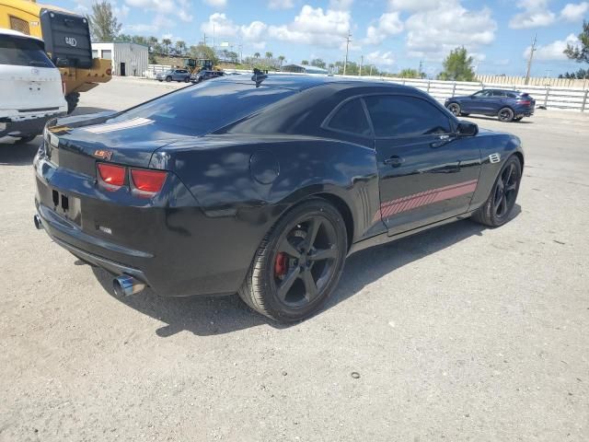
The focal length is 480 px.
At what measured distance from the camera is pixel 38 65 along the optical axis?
7156 millimetres

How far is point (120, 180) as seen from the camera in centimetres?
243

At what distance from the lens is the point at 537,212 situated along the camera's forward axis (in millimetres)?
6059

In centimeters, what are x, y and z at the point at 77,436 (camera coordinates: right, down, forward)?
(-92, 92, 204)

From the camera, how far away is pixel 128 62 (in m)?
59.0

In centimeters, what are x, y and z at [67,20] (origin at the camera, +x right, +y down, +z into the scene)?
(-586, -517, 1240)

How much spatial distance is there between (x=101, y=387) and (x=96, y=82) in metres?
12.4

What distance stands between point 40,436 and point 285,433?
3.40 ft

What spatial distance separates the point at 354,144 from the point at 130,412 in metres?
2.11

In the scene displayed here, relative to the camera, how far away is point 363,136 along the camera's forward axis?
3.37 metres

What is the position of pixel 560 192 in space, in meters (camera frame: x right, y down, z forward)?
(4.01, -0.42, 7.22)

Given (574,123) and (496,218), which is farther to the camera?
(574,123)

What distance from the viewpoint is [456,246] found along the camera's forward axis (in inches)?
183

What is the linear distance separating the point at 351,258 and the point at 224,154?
6.52ft

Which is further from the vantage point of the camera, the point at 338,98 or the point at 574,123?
the point at 574,123

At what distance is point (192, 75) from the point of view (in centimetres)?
4684

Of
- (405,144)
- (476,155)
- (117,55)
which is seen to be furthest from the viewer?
(117,55)

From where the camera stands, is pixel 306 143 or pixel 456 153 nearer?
pixel 306 143

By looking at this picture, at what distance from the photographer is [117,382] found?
2.39 m

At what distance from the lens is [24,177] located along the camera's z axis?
6.21m

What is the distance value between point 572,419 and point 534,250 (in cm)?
264

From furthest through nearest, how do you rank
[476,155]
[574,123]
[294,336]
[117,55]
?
[117,55], [574,123], [476,155], [294,336]

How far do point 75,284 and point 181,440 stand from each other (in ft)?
5.64
